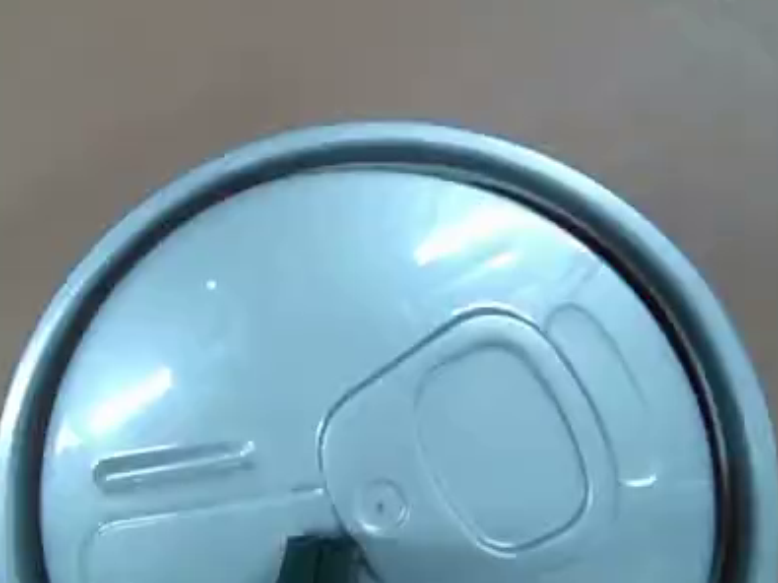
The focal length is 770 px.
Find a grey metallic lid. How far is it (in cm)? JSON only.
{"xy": [381, 353], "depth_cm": 16.2}
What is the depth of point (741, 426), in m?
0.152
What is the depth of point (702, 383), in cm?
15.6
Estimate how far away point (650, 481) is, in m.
0.155
